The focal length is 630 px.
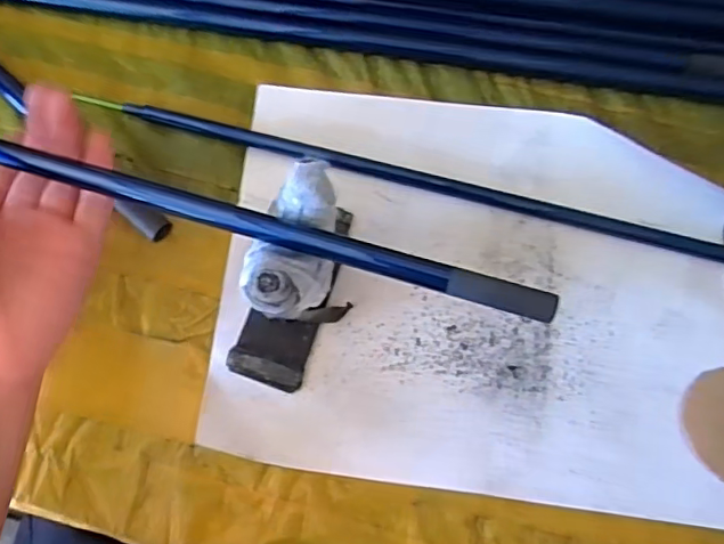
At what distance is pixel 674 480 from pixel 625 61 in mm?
247

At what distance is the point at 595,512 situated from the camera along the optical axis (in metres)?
0.336

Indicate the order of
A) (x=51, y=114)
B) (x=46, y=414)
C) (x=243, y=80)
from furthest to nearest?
(x=243, y=80) > (x=46, y=414) > (x=51, y=114)

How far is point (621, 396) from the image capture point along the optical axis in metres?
0.357

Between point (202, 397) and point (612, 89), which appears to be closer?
point (202, 397)

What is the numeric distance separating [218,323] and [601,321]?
0.701ft

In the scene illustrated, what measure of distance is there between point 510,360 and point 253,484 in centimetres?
15.4

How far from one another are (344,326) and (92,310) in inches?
5.56

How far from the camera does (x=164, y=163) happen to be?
1.217 feet

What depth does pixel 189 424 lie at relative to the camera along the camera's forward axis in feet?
1.084

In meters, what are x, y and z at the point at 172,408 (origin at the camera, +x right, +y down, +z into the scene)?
(-0.102, 0.074, 0.332)

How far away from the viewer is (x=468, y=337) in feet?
1.181

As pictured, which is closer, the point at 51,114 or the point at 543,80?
the point at 51,114

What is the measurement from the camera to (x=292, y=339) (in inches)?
13.62

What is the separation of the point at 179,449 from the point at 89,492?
0.050 meters

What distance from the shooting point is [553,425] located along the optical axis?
349mm

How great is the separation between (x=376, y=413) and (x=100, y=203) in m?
0.179

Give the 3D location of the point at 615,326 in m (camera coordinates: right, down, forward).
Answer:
(0.139, 0.030, 0.368)

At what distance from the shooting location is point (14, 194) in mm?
300

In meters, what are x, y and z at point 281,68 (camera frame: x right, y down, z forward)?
(-0.052, -0.129, 0.400)

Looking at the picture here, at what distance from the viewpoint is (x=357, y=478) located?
0.333 metres

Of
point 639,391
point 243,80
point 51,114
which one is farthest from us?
point 243,80

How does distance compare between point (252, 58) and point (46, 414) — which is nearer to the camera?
point (46, 414)
